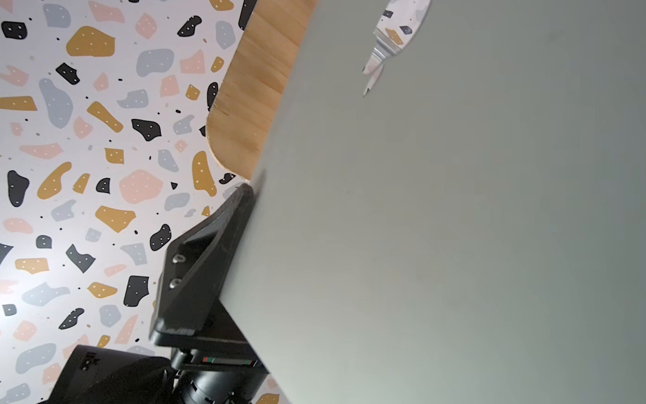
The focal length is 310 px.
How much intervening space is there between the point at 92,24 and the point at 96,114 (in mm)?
122

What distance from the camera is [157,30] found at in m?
0.537

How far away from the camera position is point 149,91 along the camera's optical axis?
0.551 m

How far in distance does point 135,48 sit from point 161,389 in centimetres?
50.1

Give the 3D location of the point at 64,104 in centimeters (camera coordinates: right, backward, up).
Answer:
(-39.1, -52.3, 13.6)

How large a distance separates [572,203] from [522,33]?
0.117ft

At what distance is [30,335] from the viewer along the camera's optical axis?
55.7cm

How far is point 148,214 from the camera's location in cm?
58.3

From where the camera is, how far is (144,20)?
0.530m

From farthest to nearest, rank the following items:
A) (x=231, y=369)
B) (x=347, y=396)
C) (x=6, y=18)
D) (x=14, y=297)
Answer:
(x=14, y=297), (x=6, y=18), (x=231, y=369), (x=347, y=396)

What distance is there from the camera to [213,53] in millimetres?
565

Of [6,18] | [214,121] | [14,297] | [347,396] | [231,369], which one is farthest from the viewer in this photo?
[14,297]

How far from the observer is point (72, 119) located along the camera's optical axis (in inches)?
20.83

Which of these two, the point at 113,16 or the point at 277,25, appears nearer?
the point at 277,25

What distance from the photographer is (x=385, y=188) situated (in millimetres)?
73

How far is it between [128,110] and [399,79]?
22.59 inches

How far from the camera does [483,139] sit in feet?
0.180

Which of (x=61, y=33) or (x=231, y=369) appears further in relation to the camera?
(x=61, y=33)

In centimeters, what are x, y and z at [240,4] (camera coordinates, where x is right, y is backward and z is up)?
(-13.5, -56.2, 31.0)

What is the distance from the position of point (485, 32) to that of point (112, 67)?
1.994 feet

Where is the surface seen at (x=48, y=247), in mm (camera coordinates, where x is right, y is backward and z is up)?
(-443, -548, -72)

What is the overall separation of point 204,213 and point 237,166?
359mm

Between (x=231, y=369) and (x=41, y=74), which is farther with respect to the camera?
(x=41, y=74)
